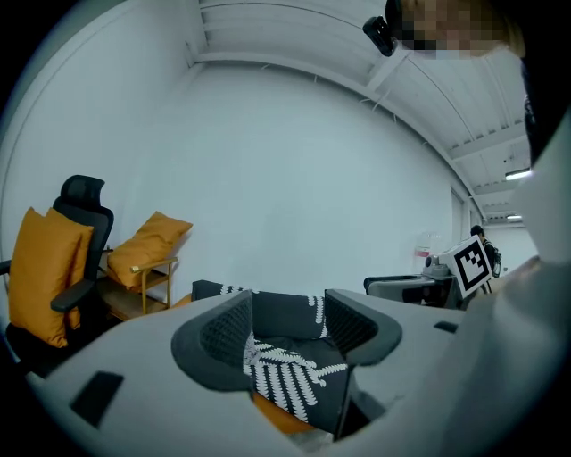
1. Could you tell me how far apart pixel (242, 206) and pixel (219, 135) really are, in millimeters? Answer in JSON.
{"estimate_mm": 598}
2. How far is pixel (374, 229) from me, looking through this camera, in millimeters? Answer in JSON.
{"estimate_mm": 1013}
3. How distant is pixel (191, 280) from pixel (246, 192), in millimeters? Answer in JSON.
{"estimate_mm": 712}
4. Pixel (384, 174) vs pixel (191, 280), which is nearer the lens? Answer in JSON.
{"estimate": "pixel (191, 280)"}
5. At what distance from the camera does pixel (219, 135) appear, in millimeters? Answer in JSON.
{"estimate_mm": 840}
6. Out of pixel (246, 192) and pixel (360, 189), which is closer in? Answer in JSON.
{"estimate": "pixel (246, 192)"}
7. Depth to pixel (242, 206), please. Use millimeters. Answer in JSON.
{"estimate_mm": 850}
